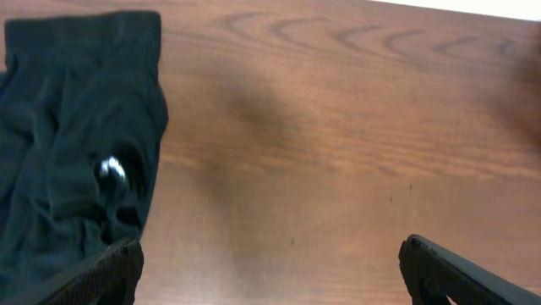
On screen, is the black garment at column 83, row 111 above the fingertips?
yes

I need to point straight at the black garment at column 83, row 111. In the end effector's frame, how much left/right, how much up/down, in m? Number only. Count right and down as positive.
-0.234, 0.030

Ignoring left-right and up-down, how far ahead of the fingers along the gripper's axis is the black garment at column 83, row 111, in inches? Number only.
9.9

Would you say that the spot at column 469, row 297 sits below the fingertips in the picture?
yes

